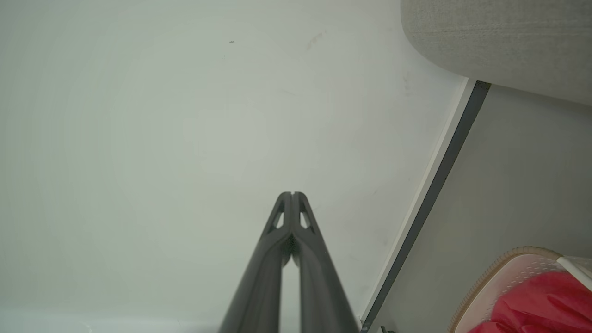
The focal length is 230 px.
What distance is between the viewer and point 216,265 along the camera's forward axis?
0.773m

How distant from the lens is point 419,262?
0.743 meters

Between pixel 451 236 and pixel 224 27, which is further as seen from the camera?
pixel 451 236

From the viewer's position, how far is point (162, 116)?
0.511m

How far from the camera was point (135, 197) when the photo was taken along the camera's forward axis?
2.005ft

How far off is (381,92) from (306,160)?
0.238 m

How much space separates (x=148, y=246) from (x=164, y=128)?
0.407 meters

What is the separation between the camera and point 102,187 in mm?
587

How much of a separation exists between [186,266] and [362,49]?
0.817m

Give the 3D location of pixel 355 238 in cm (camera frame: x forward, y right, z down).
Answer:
(75.2, 20.4, 18.3)

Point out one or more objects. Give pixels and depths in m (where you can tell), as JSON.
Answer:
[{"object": "seat", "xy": [499, 41], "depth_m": 0.188}, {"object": "basket", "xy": [509, 263], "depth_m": 0.328}, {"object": "clothing", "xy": [541, 305]}]

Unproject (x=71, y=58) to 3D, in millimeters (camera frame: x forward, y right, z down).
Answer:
(431, -452, -254)

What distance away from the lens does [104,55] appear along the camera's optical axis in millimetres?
437

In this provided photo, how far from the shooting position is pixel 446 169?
2.067ft

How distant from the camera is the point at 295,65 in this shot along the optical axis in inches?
18.78

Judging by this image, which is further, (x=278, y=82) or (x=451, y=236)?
(x=451, y=236)

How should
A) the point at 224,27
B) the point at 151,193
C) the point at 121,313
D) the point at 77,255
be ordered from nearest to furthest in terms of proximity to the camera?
the point at 224,27 → the point at 151,193 → the point at 77,255 → the point at 121,313

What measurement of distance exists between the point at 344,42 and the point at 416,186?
1.453ft
